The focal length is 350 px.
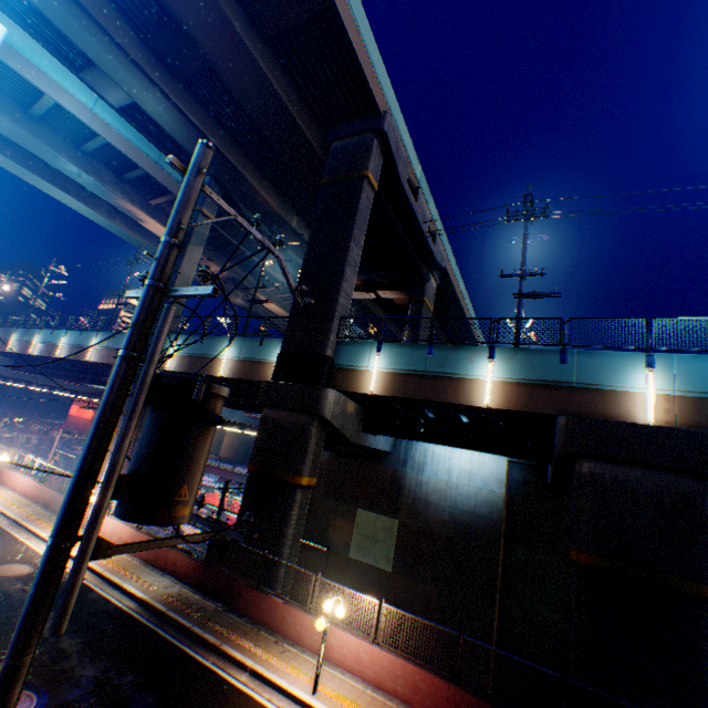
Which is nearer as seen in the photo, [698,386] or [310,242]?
[698,386]

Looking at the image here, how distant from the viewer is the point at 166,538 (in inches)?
166

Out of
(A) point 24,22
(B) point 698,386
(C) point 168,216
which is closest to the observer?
(B) point 698,386

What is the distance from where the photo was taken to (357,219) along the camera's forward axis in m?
19.6

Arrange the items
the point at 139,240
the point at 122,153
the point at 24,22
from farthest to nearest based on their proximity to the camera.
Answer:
the point at 139,240 → the point at 122,153 → the point at 24,22

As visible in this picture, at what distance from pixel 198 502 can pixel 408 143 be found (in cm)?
2668

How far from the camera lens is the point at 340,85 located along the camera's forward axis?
65.6 ft

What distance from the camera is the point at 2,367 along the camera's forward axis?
134 feet

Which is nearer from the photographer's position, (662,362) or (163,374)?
(163,374)

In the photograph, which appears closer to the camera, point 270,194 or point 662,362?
point 662,362

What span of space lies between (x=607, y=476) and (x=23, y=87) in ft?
125

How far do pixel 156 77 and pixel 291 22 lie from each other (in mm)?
8732

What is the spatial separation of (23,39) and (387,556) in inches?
1533

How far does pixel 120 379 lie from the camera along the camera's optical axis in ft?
11.8

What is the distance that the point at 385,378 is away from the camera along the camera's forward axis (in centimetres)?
1639

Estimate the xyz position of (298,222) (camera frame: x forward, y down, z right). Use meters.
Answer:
(31.94, -11.83, -5.04)

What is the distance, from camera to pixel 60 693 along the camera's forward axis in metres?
8.57

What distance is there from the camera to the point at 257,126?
23.6 meters

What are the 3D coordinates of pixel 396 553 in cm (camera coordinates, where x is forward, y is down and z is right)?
(2206, 1244, 265)

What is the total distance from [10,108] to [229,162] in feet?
47.8

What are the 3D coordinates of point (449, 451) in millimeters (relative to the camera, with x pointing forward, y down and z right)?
(22578, 6244, 6103)

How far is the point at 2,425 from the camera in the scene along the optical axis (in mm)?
44562

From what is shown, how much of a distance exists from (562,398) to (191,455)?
13.1m
